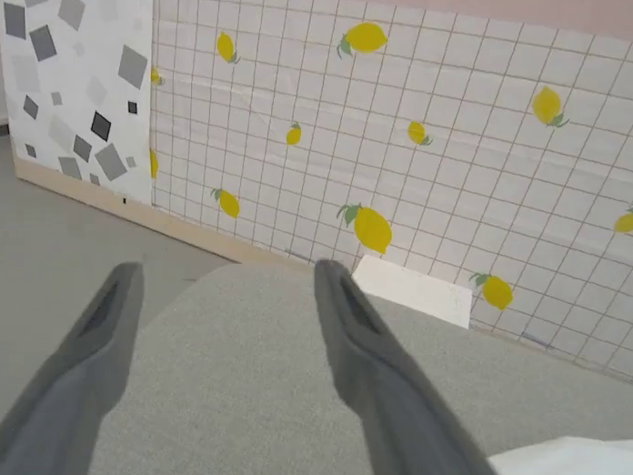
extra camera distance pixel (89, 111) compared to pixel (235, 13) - 19.6 centimetres
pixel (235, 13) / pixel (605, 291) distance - 86.1 centimetres
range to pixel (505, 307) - 98.1 centimetres
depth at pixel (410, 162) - 92.1 centimetres
